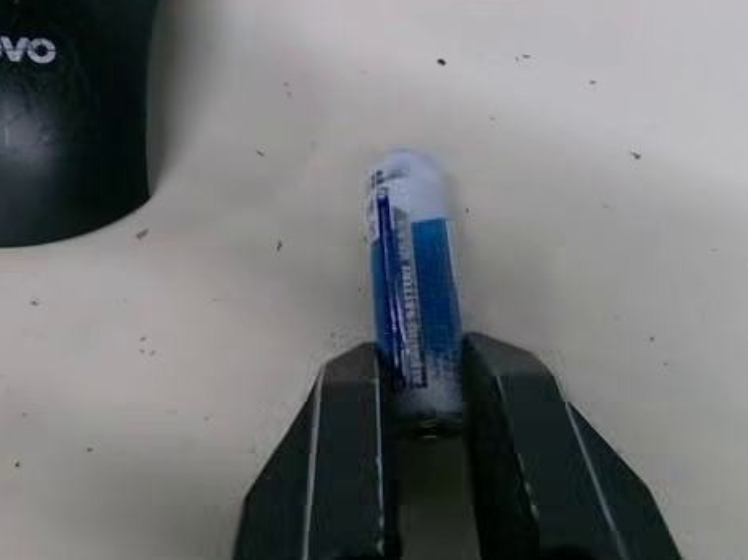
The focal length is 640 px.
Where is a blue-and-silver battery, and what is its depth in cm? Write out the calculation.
Location: (414, 280)
Opposite edges: (373, 297), (456, 289)
Size in pixels = sqrt((456 - 373)**2 + (297 - 289)**2) = 83 px
Real size ~ 1.3 cm
Depth = focal length * real size / size in pixels = 640 * 1.3 / 83 = 10.0 cm
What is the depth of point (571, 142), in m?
0.125
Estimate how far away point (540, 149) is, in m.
0.123
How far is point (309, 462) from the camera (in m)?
0.069
